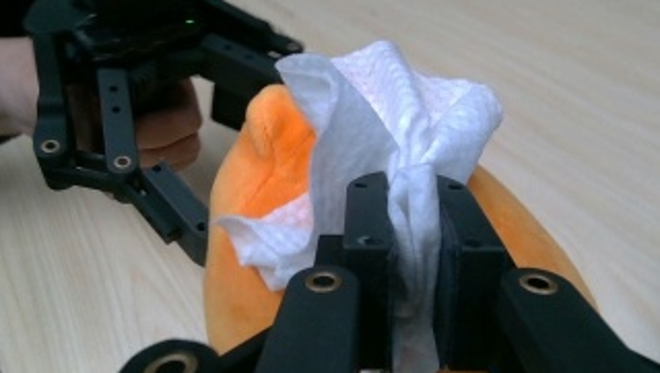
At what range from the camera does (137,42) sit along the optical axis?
0.185 m

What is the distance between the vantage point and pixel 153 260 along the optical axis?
0.256m

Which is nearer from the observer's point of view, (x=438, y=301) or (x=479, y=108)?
(x=438, y=301)

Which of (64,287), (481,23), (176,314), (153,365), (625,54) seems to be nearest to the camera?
(153,365)

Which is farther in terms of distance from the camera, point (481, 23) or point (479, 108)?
point (481, 23)

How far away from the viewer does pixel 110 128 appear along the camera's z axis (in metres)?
0.163

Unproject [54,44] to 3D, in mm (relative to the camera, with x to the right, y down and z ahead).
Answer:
(-104, -54, 174)

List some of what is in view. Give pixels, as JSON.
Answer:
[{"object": "crumpled white tissue", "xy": [386, 124]}]

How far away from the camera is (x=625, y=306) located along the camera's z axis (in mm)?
197

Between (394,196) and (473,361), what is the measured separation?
0.110 ft

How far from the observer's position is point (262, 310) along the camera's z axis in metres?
0.110

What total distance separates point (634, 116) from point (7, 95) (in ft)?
1.189

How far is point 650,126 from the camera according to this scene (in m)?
0.270

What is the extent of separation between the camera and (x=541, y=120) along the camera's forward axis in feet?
0.946

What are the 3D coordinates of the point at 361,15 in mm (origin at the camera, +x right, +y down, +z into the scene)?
(31, -162, 419)

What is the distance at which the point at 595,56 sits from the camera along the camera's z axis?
327mm

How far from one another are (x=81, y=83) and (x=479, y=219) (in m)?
0.173

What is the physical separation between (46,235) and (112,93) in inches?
6.15
